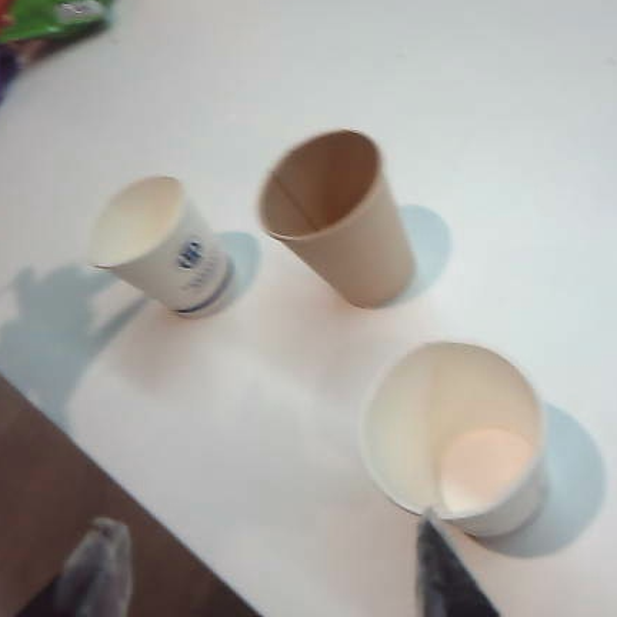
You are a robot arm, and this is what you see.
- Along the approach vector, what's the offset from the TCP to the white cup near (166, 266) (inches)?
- 10.9in
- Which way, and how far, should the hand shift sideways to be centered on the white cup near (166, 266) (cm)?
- 10.0cm left
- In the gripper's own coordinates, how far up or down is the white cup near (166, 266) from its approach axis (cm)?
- 12.3cm down
